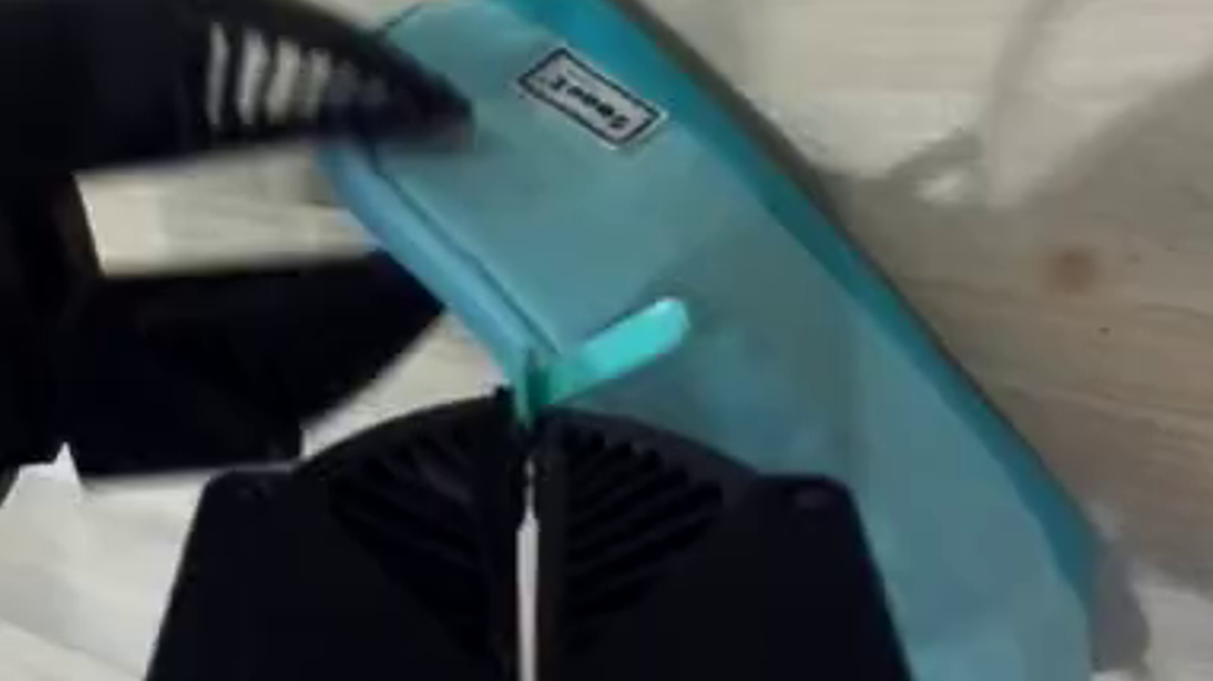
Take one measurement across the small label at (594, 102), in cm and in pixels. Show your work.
Physical span ≈ 3.2 cm
Opposite edges: (536, 65), (643, 133)
Apparent span = √((643 − 536)² + (133 − 65)²) = 127 px
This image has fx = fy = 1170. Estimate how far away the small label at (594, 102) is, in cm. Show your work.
Depth = focal length × physical span ÷ apparent span = 1170 × 3.2 ÷ 127 = 29.5 cm
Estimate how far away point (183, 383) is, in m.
0.26
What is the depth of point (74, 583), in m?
0.53
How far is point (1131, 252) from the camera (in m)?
0.26
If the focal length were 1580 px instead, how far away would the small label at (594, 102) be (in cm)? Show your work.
Depth = focal length × physical span ÷ apparent span = 1580 × 3.2 ÷ 127 = 39.8 cm
